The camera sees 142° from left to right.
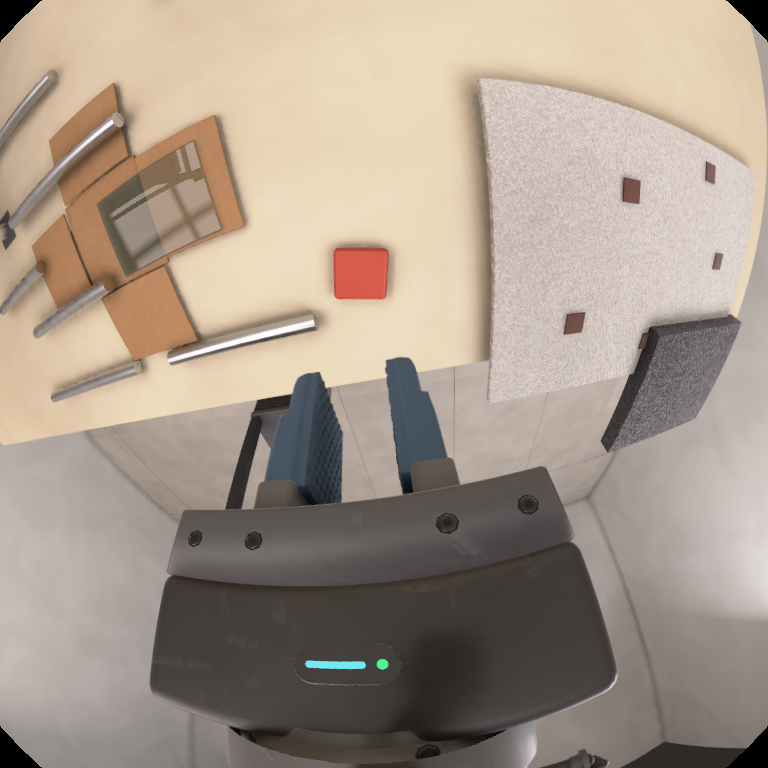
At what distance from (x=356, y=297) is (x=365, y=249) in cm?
4.5

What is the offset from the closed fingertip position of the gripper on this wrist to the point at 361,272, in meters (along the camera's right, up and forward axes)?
(-0.010, 0.104, 0.127)

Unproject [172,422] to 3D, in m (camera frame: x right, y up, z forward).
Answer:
(-1.124, -0.205, 1.375)

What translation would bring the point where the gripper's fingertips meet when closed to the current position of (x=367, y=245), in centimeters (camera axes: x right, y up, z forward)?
(-0.5, 12.8, 12.3)

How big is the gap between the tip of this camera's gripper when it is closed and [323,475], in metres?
0.041

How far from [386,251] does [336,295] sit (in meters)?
0.060

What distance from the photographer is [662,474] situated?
1352 millimetres

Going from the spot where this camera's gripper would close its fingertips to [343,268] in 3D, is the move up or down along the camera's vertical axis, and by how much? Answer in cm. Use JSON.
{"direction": "up", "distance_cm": 10.7}

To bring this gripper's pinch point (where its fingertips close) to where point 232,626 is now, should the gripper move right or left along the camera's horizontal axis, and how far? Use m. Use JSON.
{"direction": "left", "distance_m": 0.021}

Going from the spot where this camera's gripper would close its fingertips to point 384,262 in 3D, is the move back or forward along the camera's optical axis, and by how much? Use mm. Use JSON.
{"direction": "forward", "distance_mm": 122}

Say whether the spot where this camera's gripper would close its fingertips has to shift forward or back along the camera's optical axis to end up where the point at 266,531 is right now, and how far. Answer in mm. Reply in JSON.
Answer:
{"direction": "back", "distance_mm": 69}

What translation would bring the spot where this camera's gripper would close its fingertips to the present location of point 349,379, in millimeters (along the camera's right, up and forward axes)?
(-29, 12, 215)

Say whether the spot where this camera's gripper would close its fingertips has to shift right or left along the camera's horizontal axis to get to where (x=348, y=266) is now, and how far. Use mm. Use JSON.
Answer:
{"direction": "left", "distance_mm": 21}

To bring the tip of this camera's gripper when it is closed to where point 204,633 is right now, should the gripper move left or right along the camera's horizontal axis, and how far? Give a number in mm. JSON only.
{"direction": "left", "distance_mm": 28}

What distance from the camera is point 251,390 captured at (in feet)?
1.134

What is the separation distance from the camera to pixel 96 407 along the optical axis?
1.125 feet

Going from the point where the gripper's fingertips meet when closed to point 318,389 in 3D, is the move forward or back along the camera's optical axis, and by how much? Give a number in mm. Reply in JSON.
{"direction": "back", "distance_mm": 18}

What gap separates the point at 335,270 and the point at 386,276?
45 millimetres

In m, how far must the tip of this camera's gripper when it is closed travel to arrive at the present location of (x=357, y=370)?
0.210

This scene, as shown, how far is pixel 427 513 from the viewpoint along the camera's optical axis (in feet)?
0.199
